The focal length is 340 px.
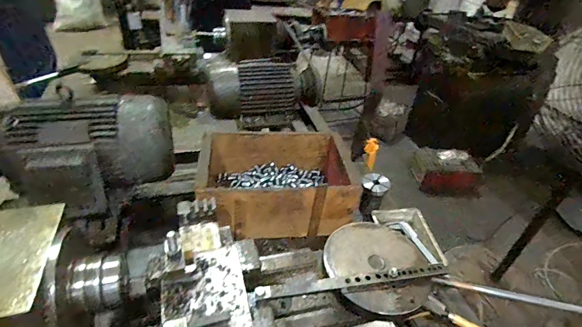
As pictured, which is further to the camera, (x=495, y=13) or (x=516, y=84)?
(x=495, y=13)

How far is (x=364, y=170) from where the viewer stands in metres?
1.09

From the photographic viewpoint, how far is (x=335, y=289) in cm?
56.6

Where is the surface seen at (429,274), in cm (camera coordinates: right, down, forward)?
(23.9, 19.1, 58.8)

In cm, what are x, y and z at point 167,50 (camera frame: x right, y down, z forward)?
(-45.5, -41.9, 126.4)

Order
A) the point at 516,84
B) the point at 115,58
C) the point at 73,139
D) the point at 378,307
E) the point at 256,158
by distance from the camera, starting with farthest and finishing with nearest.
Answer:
the point at 516,84, the point at 115,58, the point at 256,158, the point at 73,139, the point at 378,307

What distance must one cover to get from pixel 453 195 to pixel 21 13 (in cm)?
289.3

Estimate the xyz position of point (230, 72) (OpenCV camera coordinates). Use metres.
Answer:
(-0.178, -0.265, 0.999)

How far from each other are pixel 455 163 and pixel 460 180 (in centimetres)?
11.7

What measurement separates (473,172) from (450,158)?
163mm

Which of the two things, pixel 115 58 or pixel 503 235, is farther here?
pixel 503 235

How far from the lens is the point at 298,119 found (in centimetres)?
143.6

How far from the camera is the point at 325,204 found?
29.64 inches

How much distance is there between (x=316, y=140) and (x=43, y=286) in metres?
0.71

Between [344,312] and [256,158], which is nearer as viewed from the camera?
[344,312]

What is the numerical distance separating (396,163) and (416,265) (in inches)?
69.04

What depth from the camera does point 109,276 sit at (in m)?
0.43

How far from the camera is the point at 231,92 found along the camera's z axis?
102.5 centimetres

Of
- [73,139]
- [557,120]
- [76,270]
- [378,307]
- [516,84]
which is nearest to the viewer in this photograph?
[76,270]

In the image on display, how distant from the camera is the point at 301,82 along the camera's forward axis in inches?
42.68

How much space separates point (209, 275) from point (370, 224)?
0.34m

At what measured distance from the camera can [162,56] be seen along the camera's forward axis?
1.26 meters

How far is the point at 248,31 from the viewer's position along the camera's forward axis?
132.0 centimetres
